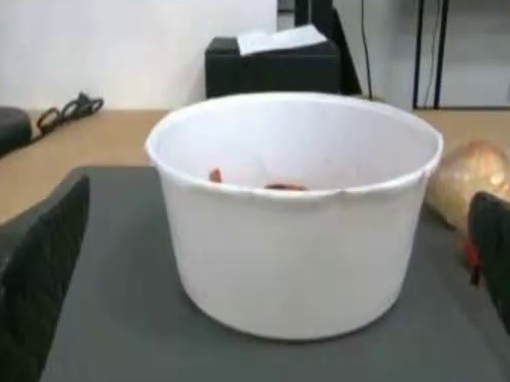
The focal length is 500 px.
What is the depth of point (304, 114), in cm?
50.9
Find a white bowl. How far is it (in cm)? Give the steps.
Pixel: (299, 266)
Opposite edges: (168, 216), (418, 216)
Span in pixels = 418 - 168 = 250 px
Physical span ≈ 18.1 cm
Distance = focal length · physical span / span in pixels = 500 · 18.1 / 250 = 36.2 cm
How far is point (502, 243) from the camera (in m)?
0.110
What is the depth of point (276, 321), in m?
0.361
